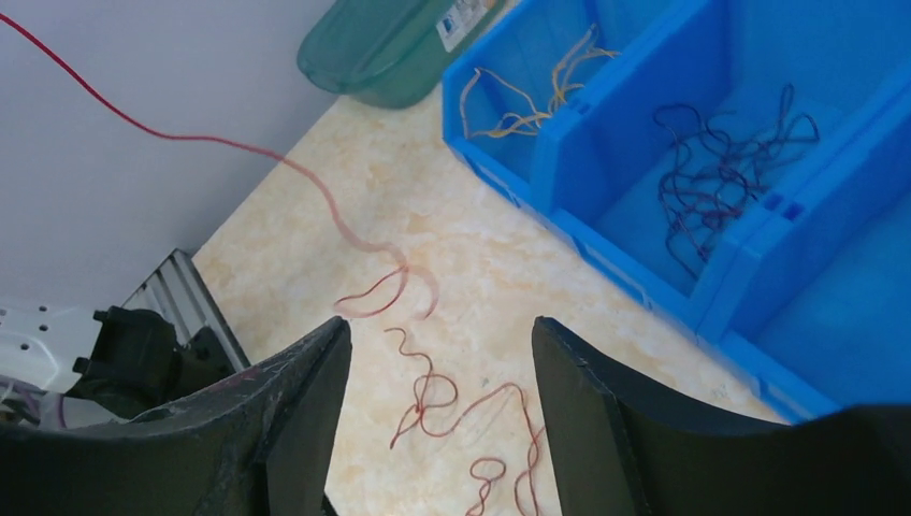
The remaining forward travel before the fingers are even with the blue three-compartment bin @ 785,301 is 9 centimetres.
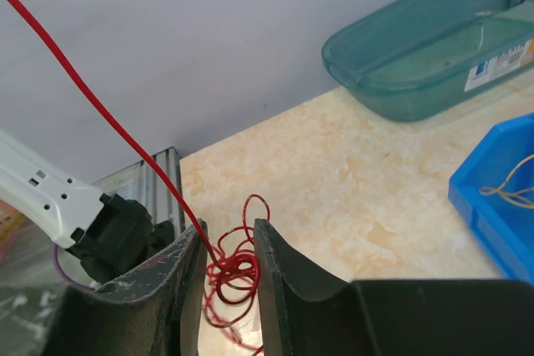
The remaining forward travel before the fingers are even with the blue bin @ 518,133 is 13 centimetres.
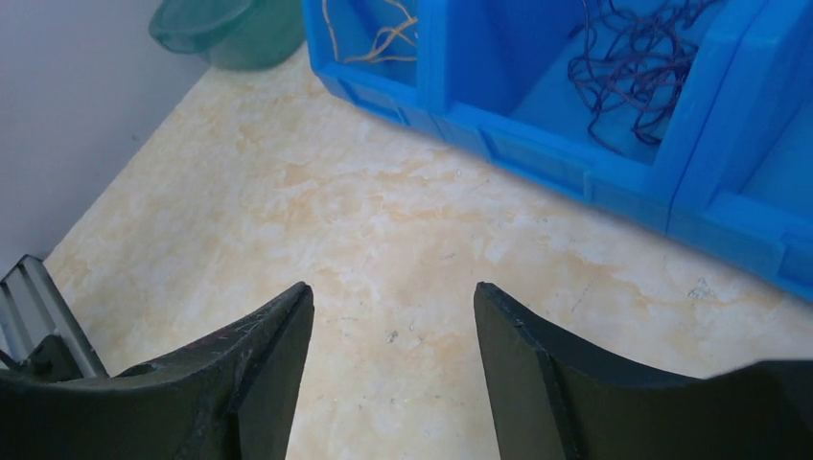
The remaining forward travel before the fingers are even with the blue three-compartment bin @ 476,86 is 17 centimetres.
